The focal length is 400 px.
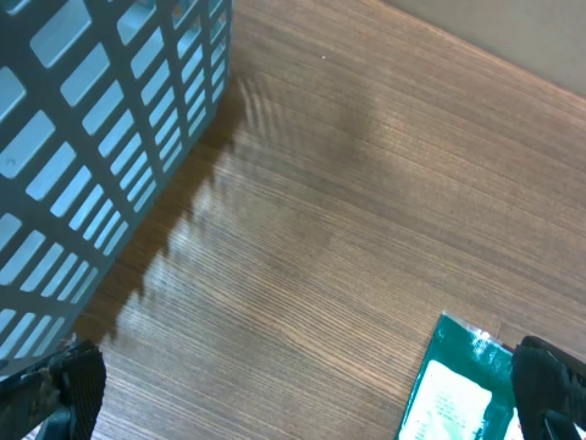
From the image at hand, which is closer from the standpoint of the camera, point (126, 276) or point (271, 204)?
point (126, 276)

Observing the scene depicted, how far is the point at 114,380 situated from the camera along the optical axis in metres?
0.296

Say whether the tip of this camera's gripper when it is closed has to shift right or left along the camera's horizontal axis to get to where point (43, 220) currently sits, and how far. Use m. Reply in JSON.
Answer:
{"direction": "left", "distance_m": 0.116}

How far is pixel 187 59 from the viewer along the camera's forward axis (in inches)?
9.60

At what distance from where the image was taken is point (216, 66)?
0.979ft

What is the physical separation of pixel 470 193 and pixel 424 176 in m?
0.048

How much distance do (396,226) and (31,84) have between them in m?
0.288

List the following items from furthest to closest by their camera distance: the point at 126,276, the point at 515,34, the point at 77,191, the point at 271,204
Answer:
the point at 515,34, the point at 271,204, the point at 126,276, the point at 77,191

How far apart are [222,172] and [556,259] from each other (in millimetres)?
318

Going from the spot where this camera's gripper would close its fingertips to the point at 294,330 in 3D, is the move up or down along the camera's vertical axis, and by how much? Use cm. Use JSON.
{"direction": "down", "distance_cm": 5.4}

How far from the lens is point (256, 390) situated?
11.83 inches

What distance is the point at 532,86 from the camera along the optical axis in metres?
0.425

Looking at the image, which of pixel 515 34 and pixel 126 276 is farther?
pixel 515 34

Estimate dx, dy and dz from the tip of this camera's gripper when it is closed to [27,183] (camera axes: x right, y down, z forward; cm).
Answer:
(-10.9, -4.8, 6.6)

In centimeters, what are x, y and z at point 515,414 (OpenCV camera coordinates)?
(17.1, 14.9, 29.3)

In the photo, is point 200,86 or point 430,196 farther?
point 430,196

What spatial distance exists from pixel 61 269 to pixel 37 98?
110 millimetres

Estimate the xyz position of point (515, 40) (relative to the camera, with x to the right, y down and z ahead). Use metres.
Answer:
(0.243, -0.195, 0.418)

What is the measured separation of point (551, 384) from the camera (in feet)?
0.249

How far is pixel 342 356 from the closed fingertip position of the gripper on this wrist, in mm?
233

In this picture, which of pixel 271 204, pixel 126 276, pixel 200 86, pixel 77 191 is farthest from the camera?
pixel 271 204

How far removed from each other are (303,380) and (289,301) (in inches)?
2.43

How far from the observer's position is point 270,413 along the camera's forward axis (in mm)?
295

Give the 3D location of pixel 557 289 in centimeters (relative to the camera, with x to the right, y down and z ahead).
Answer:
(23.9, 6.3, 34.5)

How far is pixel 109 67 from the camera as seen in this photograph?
6.96 inches

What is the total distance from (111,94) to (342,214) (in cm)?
21.8

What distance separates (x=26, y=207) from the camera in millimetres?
168
